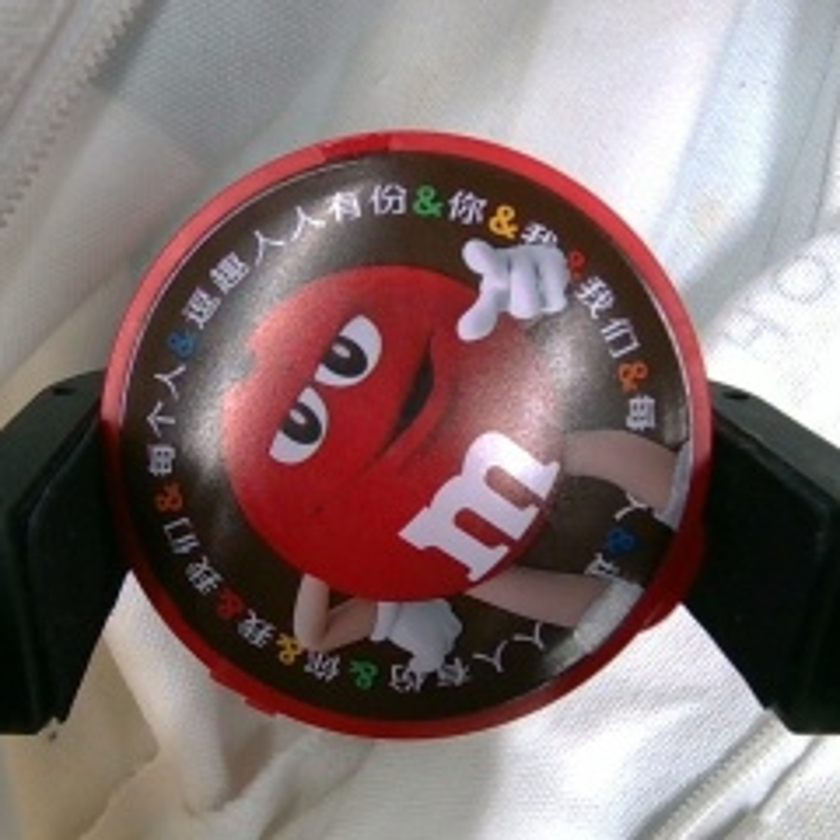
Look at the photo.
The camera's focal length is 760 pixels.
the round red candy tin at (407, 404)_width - 6 cm.
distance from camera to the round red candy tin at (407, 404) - 7 cm.
